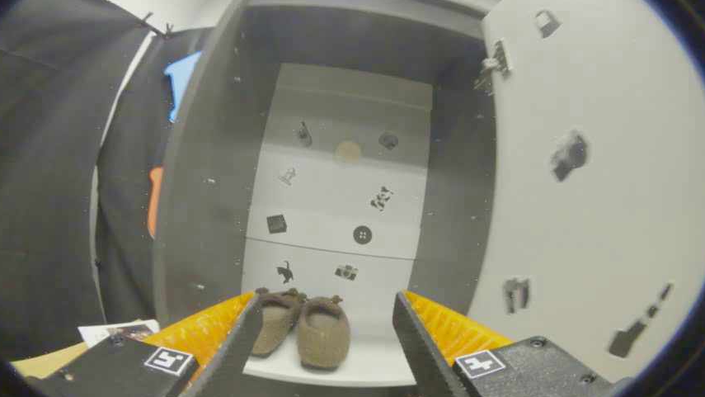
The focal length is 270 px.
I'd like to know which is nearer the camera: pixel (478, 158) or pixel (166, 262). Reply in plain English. That's pixel (166, 262).
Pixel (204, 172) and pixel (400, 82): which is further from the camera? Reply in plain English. Farther: pixel (400, 82)
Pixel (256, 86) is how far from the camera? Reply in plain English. Estimated at 40.6 cm.
